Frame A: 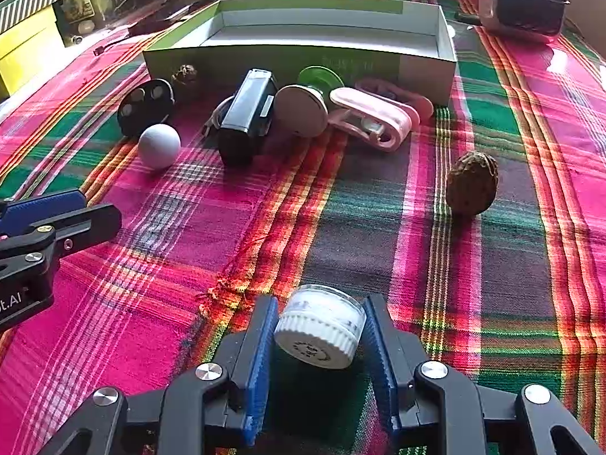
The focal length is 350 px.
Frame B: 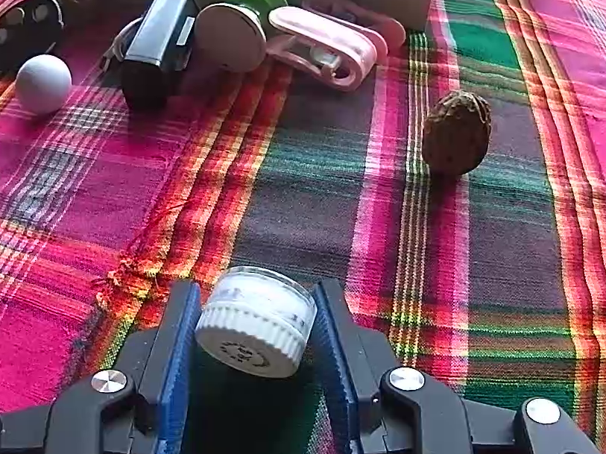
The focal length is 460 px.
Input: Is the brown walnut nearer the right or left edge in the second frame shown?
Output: right
